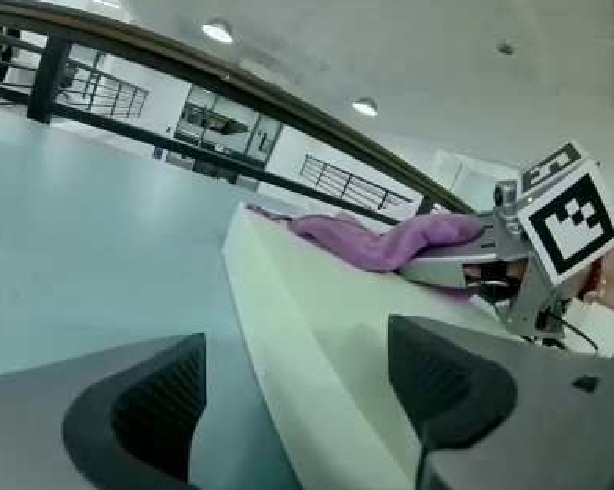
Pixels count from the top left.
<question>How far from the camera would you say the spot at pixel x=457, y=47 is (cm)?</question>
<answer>250.6</answer>
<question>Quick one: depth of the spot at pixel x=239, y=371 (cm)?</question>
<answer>15.1</answer>
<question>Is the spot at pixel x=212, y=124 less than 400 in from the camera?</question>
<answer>Yes</answer>
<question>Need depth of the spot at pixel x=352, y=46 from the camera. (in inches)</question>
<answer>134.0</answer>
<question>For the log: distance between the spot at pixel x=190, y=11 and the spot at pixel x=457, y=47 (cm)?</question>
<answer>511.6</answer>
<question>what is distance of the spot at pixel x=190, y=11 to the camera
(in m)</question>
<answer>3.129</answer>
